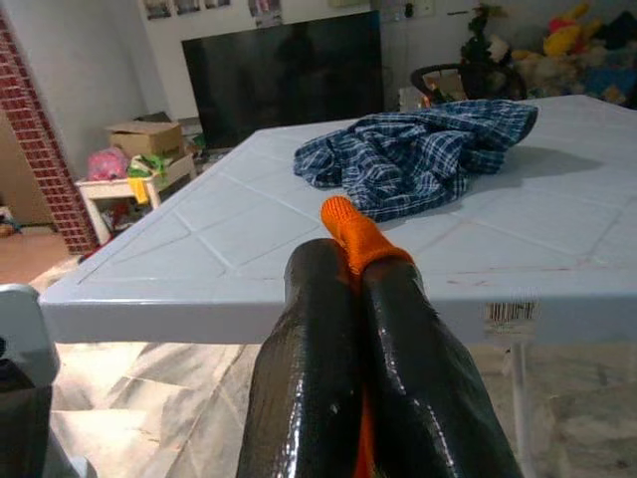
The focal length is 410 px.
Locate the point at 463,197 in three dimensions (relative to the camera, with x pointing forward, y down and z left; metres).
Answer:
(0.452, -0.045, -0.159)

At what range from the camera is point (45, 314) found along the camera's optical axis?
35.1cm

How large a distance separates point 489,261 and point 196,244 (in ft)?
0.936

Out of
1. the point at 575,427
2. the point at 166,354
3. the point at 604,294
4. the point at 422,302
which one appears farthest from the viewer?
the point at 166,354

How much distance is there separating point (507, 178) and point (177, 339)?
16.17 inches

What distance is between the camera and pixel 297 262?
3.31 inches

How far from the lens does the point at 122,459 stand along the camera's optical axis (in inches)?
42.13

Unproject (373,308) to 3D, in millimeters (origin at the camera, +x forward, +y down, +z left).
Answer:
(70, 12, -9)

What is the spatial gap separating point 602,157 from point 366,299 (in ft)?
1.966

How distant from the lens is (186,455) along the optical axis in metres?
1.055

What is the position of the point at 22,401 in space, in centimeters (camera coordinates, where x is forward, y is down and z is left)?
(47.3, 19.1, 34.7)

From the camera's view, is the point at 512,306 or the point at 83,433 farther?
the point at 83,433

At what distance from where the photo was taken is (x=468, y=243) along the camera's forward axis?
36.3 centimetres

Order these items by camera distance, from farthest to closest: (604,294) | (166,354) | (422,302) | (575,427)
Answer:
1. (166,354)
2. (575,427)
3. (604,294)
4. (422,302)

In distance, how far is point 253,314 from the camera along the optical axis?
0.315 metres

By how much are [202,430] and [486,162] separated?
102.8 centimetres

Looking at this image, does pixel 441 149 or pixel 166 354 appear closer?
pixel 441 149

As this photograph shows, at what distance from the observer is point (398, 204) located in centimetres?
41.8

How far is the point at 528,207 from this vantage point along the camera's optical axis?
0.416 metres

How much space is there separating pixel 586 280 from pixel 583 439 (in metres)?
0.877

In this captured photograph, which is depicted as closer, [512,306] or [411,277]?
[411,277]

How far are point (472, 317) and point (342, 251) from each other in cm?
23.6

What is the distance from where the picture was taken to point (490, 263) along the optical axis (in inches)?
13.01
